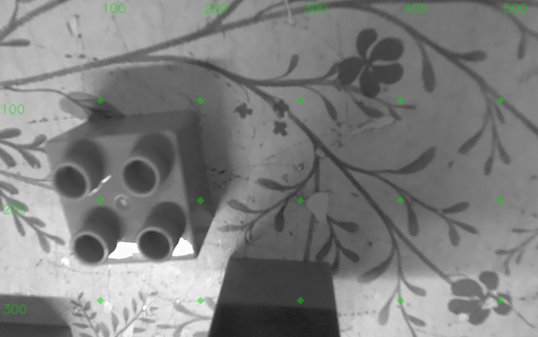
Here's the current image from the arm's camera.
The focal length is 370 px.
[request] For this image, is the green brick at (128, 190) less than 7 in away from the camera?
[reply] yes
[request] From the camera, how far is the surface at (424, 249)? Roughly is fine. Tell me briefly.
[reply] Roughly 4 in.
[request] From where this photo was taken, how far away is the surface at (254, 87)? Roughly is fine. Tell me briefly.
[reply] It's about 4 in away.
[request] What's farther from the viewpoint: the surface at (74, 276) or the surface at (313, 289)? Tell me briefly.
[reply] It's the surface at (74, 276).
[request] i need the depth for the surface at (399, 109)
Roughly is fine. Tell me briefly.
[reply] It's about 4 in away.
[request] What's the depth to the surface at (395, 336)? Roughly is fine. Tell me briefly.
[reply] The depth is 5 in.
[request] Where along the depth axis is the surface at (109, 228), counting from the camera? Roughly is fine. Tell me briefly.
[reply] Approximately 4 in.
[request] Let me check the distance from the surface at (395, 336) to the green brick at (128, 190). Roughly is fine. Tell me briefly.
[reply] They're about 4 in apart.
